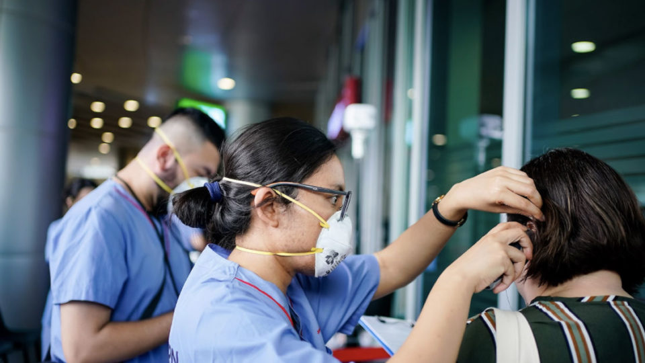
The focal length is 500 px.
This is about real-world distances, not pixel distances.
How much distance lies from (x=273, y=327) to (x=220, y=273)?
0.21 metres

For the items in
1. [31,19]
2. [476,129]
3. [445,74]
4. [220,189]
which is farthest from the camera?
[31,19]

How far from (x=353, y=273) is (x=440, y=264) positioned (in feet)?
5.34

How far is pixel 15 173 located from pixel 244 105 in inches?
360

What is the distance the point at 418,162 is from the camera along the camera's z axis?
3451mm

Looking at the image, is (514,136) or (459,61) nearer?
(514,136)

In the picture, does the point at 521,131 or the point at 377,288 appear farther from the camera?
the point at 521,131

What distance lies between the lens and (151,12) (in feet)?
23.8

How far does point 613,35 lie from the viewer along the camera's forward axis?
5.39ft

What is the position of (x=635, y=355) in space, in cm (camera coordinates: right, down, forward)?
(61, 34, 98)

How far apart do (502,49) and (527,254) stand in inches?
59.7

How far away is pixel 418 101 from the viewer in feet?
11.4

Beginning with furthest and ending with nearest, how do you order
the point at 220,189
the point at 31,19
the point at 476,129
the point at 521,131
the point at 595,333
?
the point at 31,19, the point at 476,129, the point at 521,131, the point at 220,189, the point at 595,333

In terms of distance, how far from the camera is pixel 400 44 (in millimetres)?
4082

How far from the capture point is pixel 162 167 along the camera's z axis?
2078 millimetres

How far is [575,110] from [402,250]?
0.81 metres

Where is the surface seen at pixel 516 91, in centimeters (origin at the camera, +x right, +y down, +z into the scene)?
(81, -37, 210)

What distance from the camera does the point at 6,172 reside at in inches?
166

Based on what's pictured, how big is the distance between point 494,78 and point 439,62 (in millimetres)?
955

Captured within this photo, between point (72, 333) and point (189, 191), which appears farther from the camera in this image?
point (72, 333)

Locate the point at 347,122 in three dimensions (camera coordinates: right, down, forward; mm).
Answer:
(251, -601, 5156)

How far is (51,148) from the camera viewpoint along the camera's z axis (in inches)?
175

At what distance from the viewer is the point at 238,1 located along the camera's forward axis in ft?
22.4
